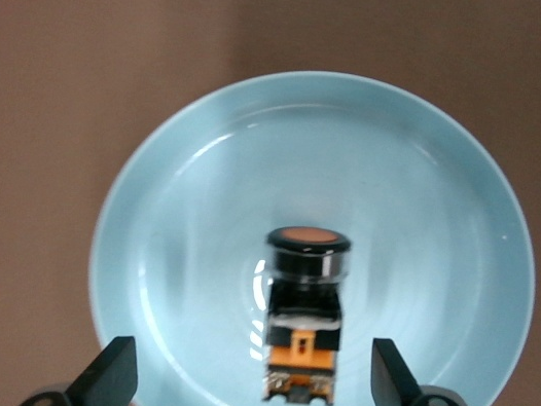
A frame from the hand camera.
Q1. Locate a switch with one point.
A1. 304,309

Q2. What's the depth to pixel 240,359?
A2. About 7.3 inches

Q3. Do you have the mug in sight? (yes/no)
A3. No

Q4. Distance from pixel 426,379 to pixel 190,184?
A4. About 5.5 inches

